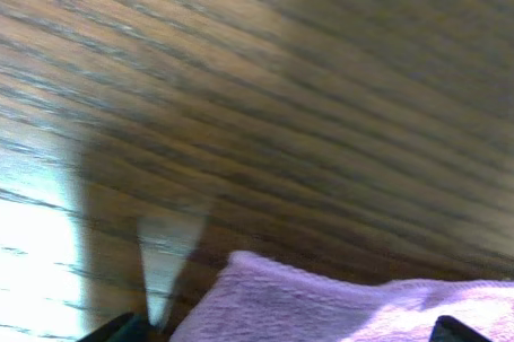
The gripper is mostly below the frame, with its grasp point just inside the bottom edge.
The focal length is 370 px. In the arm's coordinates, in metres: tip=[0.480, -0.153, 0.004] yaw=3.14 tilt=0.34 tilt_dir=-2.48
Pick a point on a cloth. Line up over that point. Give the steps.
Cloth: pixel (295, 338)
Going straight down, the gripper lands at: (273, 317)
Error right in the image ≈ 0.006 m
Error up in the image ≈ -0.007 m
Image right, in the arm's axes = (cos(yaw), sin(yaw)) = (cos(3.14), sin(3.14)) = (-1.000, 0.002)
Image up, in the arm's axes = (-sin(yaw), cos(yaw)) = (-0.002, -1.000)
Move = error right × image right + error up × image up = 0.006 × (-1.000, 0.002) + (-0.007) × (-0.002, -1.000) = (-0.006, 0.007) m
Goal = tip + move = (0.480, -0.153) + (-0.006, 0.007) = (0.474, -0.146) m
Length of the move = √((-0.006)² + 0.007²) = 0.009 m
Lined up before the move (within 0.02 m)? 0.009 < 0.02, so yes
